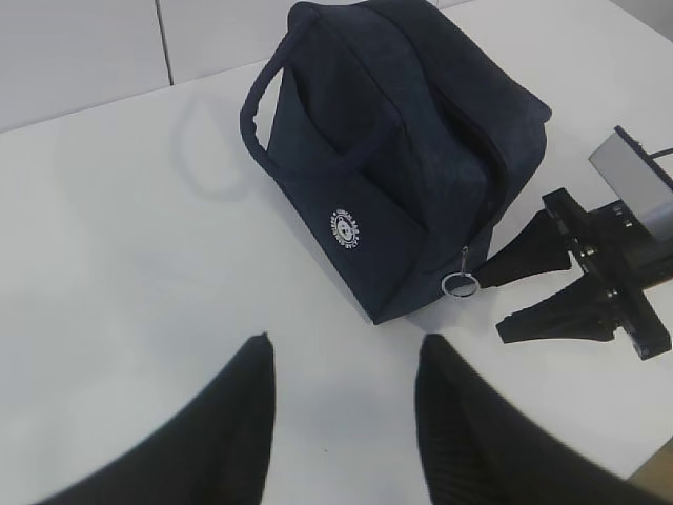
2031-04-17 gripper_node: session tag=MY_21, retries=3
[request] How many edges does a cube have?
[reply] Twelve edges
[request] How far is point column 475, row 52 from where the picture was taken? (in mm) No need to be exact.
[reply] 381 mm.
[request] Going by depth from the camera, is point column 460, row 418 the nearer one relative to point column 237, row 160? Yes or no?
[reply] Yes.
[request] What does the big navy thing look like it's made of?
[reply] It seems to be made of fabric.
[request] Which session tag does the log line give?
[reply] The session tag is MY_21.
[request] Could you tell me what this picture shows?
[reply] A dark navy bag-like item with a white logo lies on a white surface, with black gripper jaws at the right and blurry dark fingers at the bottom.
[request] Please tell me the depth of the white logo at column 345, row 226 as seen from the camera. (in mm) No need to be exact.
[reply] 408 mm.
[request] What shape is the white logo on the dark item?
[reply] Round
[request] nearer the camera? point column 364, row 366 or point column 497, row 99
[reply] Point column 497, row 99.
